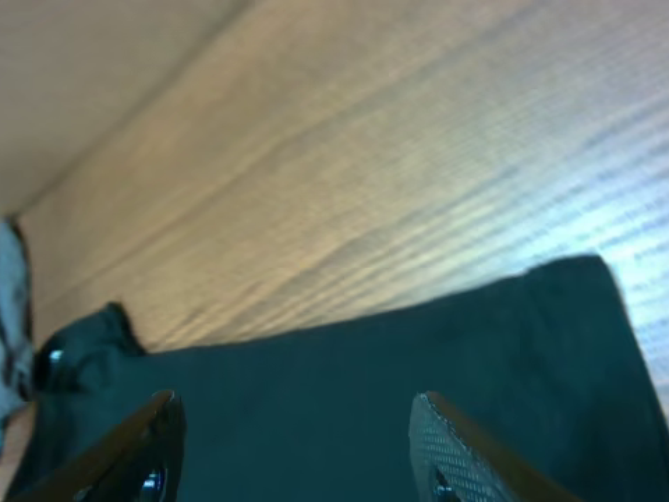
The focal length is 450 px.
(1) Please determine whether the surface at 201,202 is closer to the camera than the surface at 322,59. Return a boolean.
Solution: False
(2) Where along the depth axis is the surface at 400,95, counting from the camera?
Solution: 30.2 centimeters
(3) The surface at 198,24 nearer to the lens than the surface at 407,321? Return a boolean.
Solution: False
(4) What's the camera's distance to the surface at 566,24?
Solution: 25.2 centimeters
